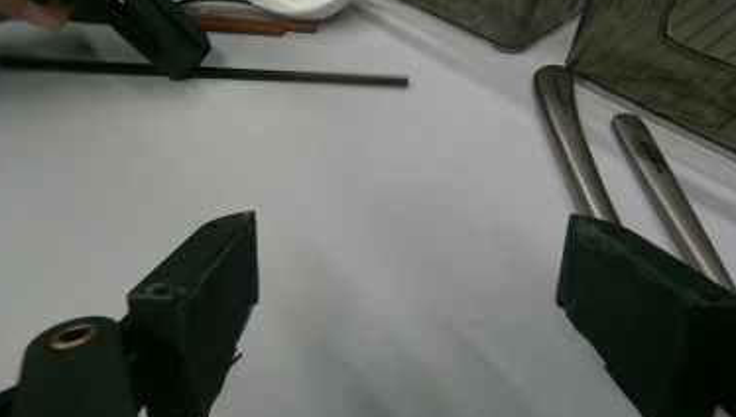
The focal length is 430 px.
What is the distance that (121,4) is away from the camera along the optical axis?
0.654 feet

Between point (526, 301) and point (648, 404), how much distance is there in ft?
0.216

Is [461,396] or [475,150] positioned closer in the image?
[461,396]

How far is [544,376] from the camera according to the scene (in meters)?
0.121

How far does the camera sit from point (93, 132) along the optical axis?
20.3cm

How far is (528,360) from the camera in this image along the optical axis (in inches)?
4.88

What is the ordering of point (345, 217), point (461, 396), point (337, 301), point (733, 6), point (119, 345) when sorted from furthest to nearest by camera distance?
point (733, 6), point (345, 217), point (337, 301), point (461, 396), point (119, 345)

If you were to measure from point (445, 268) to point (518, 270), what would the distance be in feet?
0.078

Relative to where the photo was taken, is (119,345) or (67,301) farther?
(67,301)

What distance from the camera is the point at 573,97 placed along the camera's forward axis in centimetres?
18.9

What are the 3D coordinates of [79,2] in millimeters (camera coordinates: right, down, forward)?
(-134, -95, 195)

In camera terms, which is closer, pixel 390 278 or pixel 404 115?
pixel 390 278

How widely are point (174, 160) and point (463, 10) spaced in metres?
0.165

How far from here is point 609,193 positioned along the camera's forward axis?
0.161 meters

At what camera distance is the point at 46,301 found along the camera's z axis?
0.481 ft

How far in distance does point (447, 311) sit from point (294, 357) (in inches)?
1.94

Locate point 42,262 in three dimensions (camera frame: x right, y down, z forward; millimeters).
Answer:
(-122, 20, 158)

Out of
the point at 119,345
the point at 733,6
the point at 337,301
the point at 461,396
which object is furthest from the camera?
the point at 733,6

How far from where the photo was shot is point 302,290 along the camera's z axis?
143 millimetres

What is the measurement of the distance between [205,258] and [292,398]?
2.60 inches

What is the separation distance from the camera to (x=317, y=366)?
127 mm

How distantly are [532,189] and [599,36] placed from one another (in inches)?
3.13

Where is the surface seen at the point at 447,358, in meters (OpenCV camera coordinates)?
(0.023, 0.044, 0.126)
